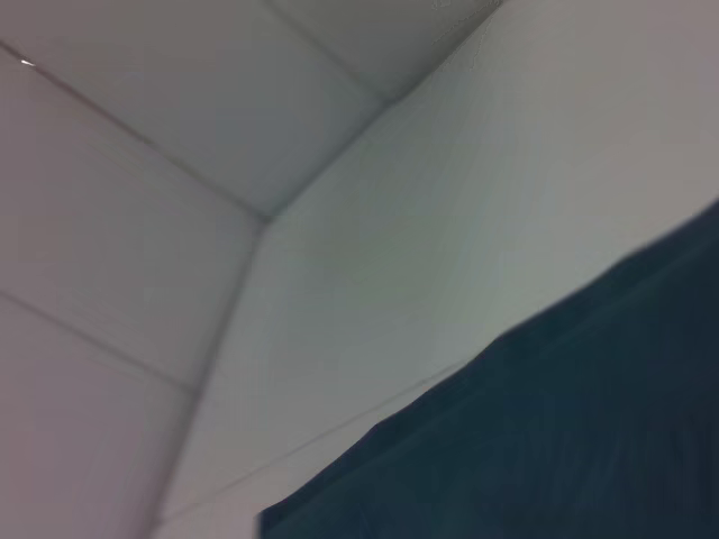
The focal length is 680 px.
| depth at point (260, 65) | 1057 mm. |
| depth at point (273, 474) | 702 mm. |
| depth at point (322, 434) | 654 mm. |
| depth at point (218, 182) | 1272 mm. |
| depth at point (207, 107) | 1141 mm. |
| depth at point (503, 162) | 649 mm. |
